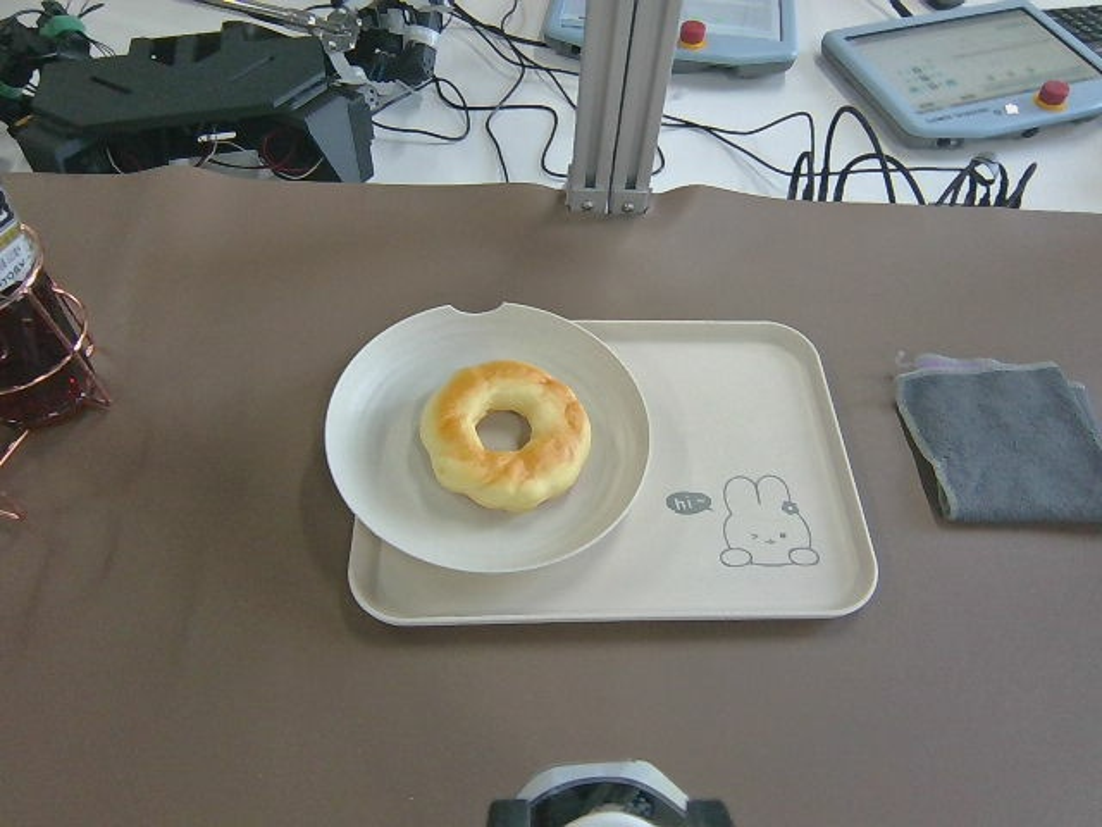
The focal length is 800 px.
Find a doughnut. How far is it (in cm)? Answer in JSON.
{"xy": [510, 481], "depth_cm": 46.9}
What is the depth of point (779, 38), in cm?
94.0
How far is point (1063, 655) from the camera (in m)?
0.452
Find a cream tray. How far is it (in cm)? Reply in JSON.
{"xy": [744, 524], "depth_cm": 49.3}
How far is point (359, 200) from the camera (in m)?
0.655
